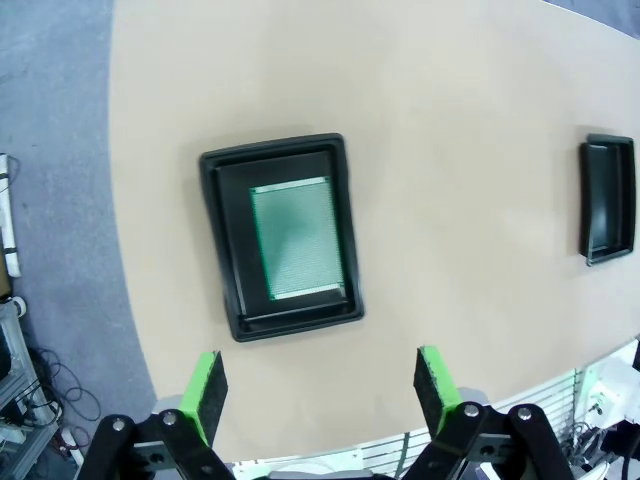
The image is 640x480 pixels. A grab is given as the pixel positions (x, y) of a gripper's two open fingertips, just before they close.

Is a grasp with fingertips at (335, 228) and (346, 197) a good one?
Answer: No

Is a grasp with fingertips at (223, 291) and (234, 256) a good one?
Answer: No

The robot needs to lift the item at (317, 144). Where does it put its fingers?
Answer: [[208, 250], [240, 245]]

